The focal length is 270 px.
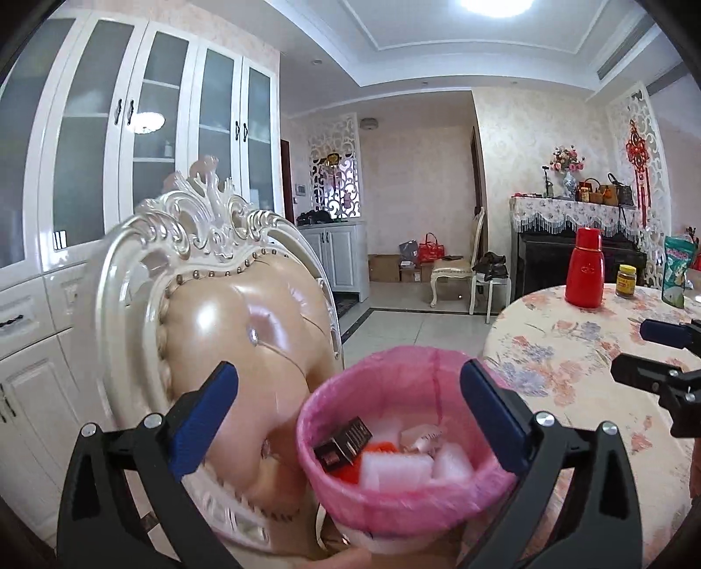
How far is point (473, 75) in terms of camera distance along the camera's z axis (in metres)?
1.877

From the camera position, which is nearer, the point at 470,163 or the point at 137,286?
the point at 137,286

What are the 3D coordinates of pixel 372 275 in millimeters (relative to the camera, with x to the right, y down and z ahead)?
(348, -203, 4224)

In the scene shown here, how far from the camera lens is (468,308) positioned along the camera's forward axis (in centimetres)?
278.7

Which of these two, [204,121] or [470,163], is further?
[470,163]

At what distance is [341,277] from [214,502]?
322.0cm

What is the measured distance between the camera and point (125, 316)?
13.9cm

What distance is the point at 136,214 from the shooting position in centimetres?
17.9

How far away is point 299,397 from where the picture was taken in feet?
0.980

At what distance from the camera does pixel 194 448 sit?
0.067 meters

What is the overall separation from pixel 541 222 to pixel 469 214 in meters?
1.733

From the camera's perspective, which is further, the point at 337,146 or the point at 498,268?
the point at 337,146

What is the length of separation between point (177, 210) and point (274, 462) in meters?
0.303

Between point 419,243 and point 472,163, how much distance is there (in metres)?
1.516

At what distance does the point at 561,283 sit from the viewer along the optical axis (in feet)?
6.248

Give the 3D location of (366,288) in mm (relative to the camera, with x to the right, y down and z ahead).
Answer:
(220, 2, 3501)

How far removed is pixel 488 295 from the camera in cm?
240.8

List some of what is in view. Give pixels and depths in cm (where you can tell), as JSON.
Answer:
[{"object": "green snack bag", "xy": [676, 272]}, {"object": "dark small box", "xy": [344, 442], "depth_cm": 29.3}, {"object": "ornate chair", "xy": [231, 315], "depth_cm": 25.5}, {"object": "small trash bin", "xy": [403, 433], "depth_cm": 35.6}, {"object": "round tabletop", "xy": [582, 363]}]
